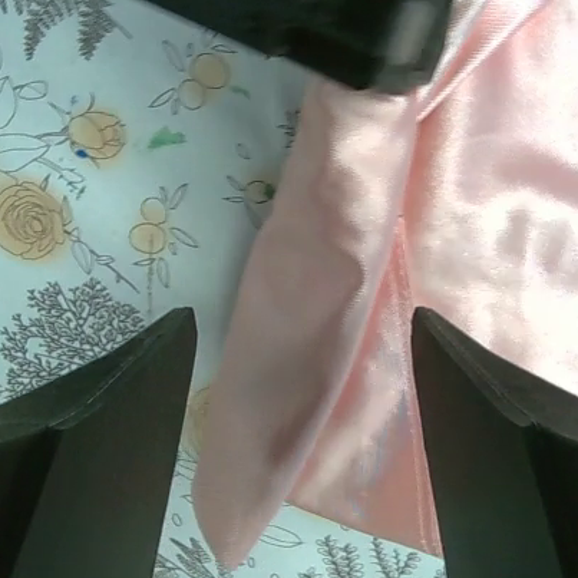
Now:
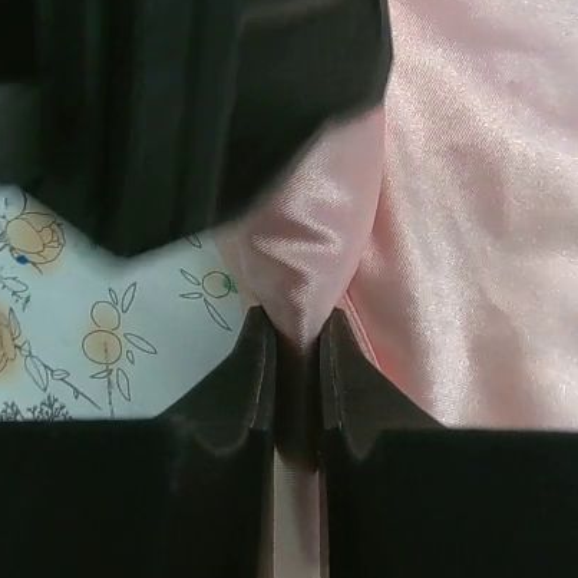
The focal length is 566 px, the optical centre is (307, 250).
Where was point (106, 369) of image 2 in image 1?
[149, 258]
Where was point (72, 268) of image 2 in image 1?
[129, 166]
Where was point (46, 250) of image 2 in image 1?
[106, 147]
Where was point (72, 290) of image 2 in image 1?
[126, 185]
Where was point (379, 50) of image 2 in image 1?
moved
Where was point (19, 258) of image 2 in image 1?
[78, 152]
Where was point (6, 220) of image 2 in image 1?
[70, 116]
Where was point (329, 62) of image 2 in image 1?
moved
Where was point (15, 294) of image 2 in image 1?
[70, 184]
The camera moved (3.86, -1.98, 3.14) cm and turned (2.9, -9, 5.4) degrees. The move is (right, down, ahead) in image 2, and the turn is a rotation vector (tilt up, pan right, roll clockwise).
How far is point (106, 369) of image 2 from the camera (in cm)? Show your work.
Match in image 1: (149, 258)
Lens distortion: small
Corrected for the turn = (149, 258) rotated by (-2.9, 9, -5.4) degrees = (244, 296)
Parallax in x = 244 - 106 = 138 px
Pixels from centre = 244 - 307 = -63 px
Depth = (focal length * move right - pixels from centre * move ahead) / parallax = (566 * 3.86 - (-63) * 3.14) / 138 = (2184.76 - (-197.82)) / 138 = 2382.58 / 138 = 17.3 cm
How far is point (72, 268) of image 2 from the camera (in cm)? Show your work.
Match in image 1: (129, 166)
Lens distortion: small
Corrected for the turn = (129, 166) rotated by (-2.9, 9, -5.4) degrees = (218, 210)
Parallax in x = 218 - 72 = 146 px
Pixels from centre = 218 - 307 = -89 px
Depth = (focal length * move right - pixels from centre * move ahead) / parallax = (566 * 3.86 - (-89) * 3.14) / 146 = (2184.76 - (-279.46)) / 146 = 2464.22 / 146 = 16.9 cm
